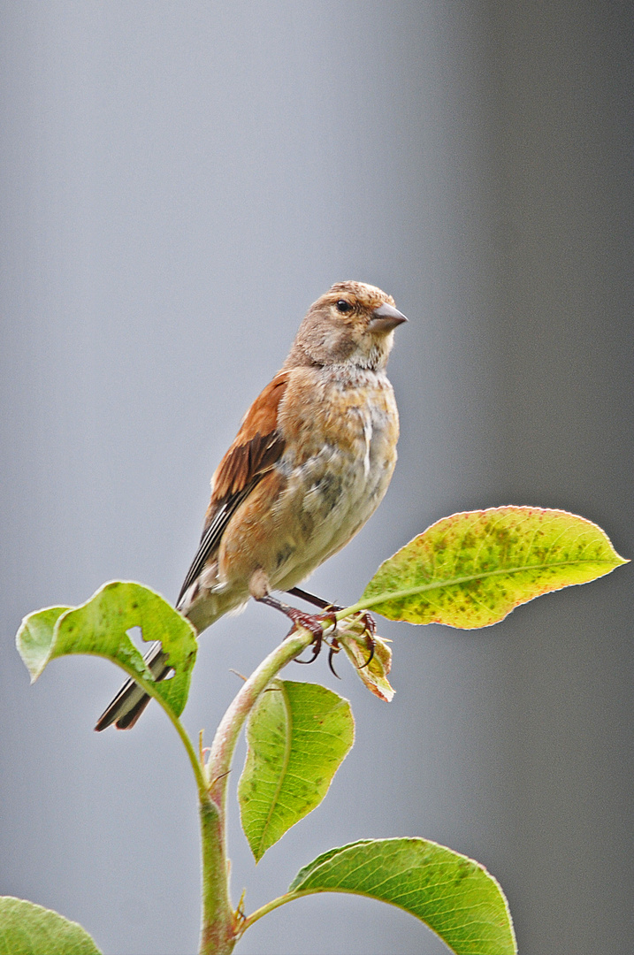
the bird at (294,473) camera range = 0.387m
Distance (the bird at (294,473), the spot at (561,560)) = 0.119m
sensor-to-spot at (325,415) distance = 0.389m
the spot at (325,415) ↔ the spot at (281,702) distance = 0.108m
